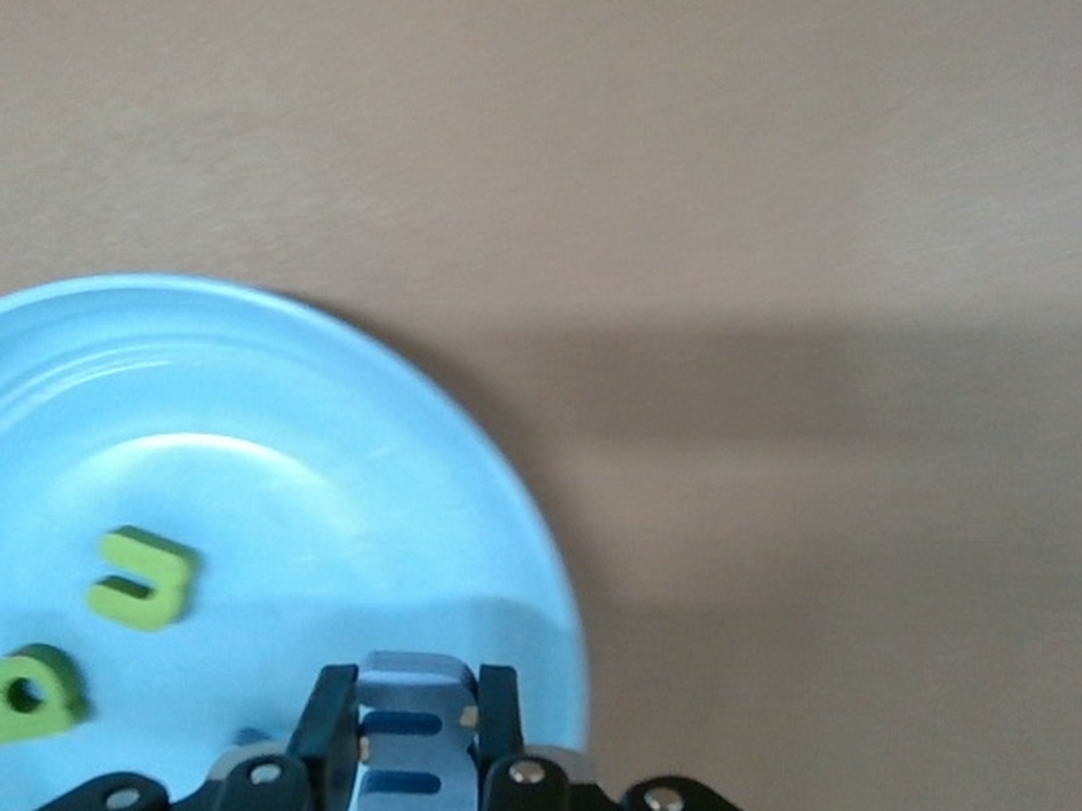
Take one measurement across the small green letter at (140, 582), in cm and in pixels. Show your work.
Real size ≈ 2.4 cm
Endpoints: (128, 624), (154, 535)
Size in pixels = √((154 - 128)² + (624 - 535)²) = 93 px
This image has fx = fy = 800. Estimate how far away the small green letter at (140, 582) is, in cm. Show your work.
Distance from the camera = focal length · real size / size in pixels = 800 · 2.4 / 93 = 20.6 cm
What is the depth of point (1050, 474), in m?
0.195
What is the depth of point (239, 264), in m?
0.199
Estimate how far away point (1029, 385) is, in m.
0.192
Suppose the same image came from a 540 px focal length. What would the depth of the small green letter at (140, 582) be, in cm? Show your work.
Distance from the camera = focal length · real size / size in pixels = 540 · 2.4 / 93 = 13.9 cm
